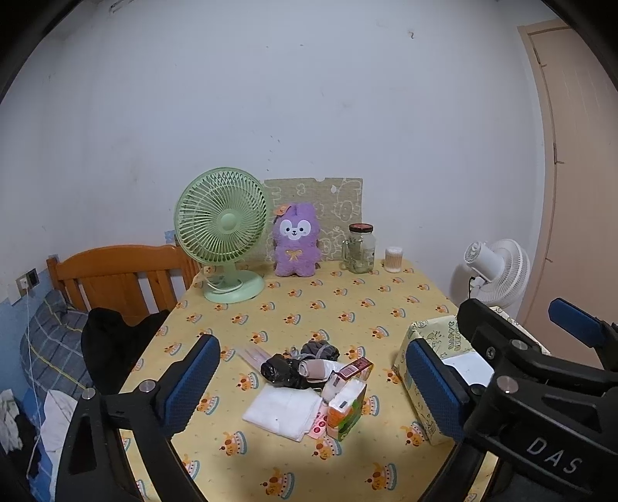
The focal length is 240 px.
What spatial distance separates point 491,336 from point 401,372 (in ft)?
0.945

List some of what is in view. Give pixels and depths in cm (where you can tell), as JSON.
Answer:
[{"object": "yellow tablecloth", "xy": [309, 309], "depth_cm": 53.5}, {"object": "purple plush", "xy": [296, 241], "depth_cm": 67.4}, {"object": "wooden chair", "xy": [120, 278], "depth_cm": 72.0}, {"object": "green tissue pack", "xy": [346, 409], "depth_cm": 21.9}, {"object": "black garment", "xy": [112, 348]}, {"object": "red carton", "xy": [353, 369], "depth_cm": 28.2}]

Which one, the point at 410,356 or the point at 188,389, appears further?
the point at 410,356

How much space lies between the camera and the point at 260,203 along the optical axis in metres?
0.510

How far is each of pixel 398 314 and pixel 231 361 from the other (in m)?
0.359

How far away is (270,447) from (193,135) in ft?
2.682

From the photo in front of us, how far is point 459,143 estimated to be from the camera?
0.678m

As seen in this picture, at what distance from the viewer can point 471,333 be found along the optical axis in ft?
0.297

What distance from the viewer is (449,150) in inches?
27.18

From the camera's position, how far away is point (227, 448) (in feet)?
0.736

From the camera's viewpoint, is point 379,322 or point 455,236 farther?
point 455,236

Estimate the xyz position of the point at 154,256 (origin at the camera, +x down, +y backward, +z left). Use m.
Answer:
(-0.050, -0.710, 0.557)

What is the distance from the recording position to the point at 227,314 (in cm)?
51.8

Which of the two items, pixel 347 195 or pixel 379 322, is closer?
pixel 379 322

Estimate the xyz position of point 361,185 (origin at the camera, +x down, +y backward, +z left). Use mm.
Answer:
(-274, -729, -162)

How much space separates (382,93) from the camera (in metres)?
0.602

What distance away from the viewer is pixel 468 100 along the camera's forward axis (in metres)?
0.602

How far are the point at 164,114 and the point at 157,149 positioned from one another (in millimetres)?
124
